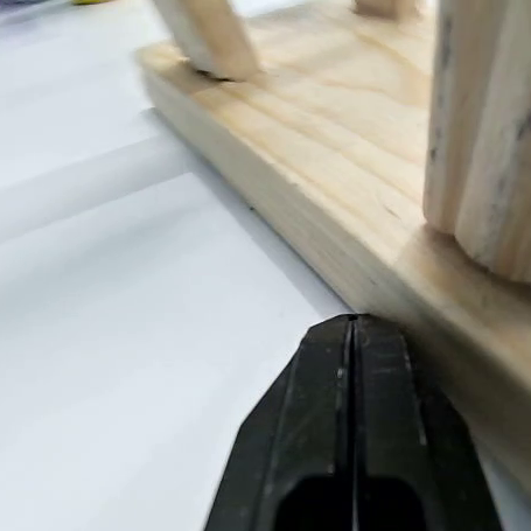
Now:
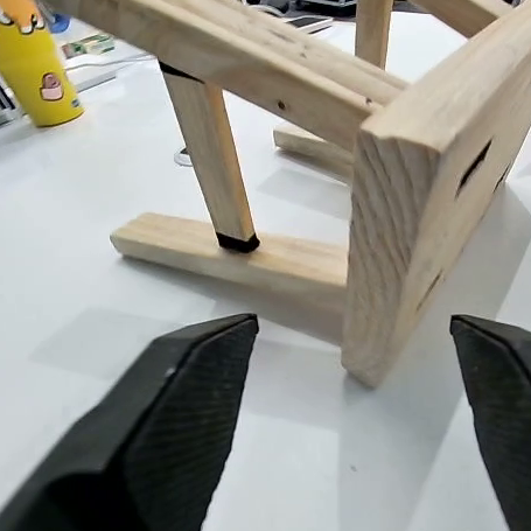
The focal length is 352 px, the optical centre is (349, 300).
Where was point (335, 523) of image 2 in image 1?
out of view
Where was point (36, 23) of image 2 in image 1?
out of view
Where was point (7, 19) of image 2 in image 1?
out of view
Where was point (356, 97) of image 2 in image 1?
out of view
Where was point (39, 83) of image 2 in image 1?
out of view
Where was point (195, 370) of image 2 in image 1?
on the gripper
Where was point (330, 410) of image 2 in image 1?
out of view
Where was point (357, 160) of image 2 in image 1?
moved
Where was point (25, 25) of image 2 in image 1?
out of view
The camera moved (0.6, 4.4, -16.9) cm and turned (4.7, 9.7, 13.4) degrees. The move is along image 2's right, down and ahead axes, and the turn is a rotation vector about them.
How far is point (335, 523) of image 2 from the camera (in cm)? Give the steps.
Same point in image 1: out of view, so can't triangulate
Estimated depth ≈ 14.5 cm
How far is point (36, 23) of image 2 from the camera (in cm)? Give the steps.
Same point in image 1: out of view, so can't triangulate
Estimated depth ≈ 42.2 cm
